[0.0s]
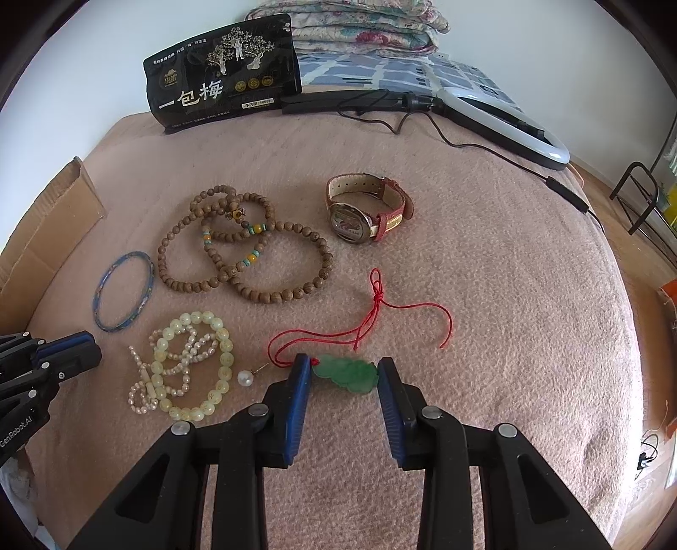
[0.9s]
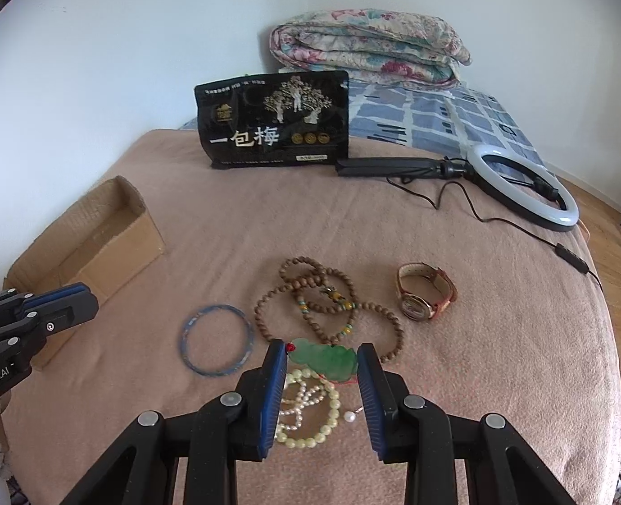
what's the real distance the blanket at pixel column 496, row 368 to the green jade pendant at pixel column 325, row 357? Approximately 188 mm
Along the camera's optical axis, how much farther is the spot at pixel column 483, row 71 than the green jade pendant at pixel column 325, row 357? Approximately 866 mm
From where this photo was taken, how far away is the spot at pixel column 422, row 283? Approximately 263 mm
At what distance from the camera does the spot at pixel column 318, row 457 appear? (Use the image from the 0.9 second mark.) Approximately 161 mm
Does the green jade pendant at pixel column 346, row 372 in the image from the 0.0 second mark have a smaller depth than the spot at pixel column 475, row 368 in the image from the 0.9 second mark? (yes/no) Yes
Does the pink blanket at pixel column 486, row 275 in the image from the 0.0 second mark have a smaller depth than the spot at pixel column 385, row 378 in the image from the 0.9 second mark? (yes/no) No
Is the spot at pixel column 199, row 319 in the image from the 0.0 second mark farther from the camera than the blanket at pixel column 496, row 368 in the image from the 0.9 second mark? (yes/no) No
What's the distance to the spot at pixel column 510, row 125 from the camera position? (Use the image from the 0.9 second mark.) Approximately 721 mm
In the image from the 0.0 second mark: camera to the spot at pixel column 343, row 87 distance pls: Approximately 332 mm
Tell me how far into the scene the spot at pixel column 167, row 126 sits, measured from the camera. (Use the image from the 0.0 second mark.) Approximately 282 mm
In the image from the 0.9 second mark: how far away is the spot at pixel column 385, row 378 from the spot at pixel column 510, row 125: Approximately 1063 mm
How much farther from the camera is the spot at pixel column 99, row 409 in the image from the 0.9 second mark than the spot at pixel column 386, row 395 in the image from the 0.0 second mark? 79 mm
